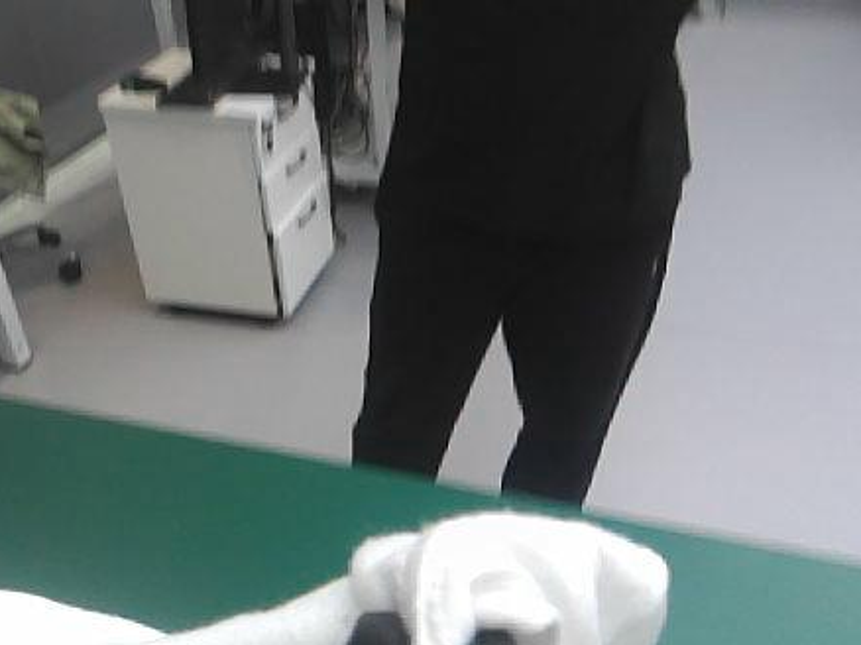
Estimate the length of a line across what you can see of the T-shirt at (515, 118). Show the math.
Real span ≈ 32.5 cm
Edges: (397, 117), (684, 120)
Span in the image = √((684 - 397)² + (120 - 117)²) = 287 px
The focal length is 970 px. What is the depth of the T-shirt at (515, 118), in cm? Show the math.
Distance from the camera = focal length · real span / span in the image = 970 · 32.5 / 287 = 109.8 cm
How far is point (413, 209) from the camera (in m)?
1.17
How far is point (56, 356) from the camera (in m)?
2.61
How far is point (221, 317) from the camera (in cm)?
275.4
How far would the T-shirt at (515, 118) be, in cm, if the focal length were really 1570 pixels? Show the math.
Distance from the camera = focal length · real span / span in the image = 1570 · 32.5 / 287 = 177.8 cm
